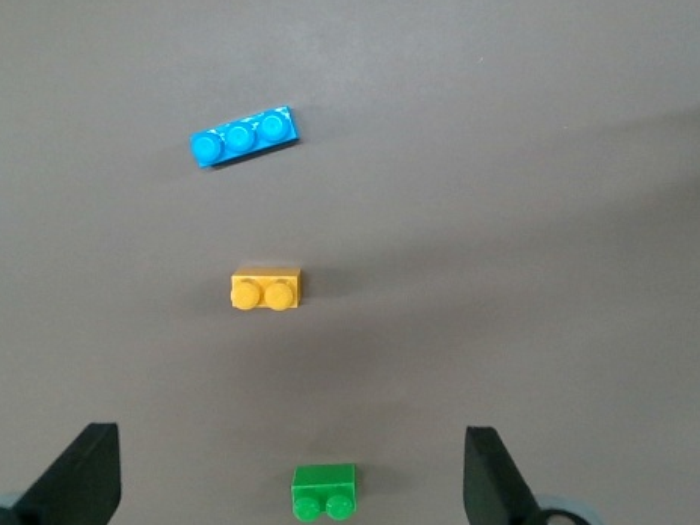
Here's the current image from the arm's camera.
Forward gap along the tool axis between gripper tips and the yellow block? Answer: Around 14.9 inches.
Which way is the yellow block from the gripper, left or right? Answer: Left.
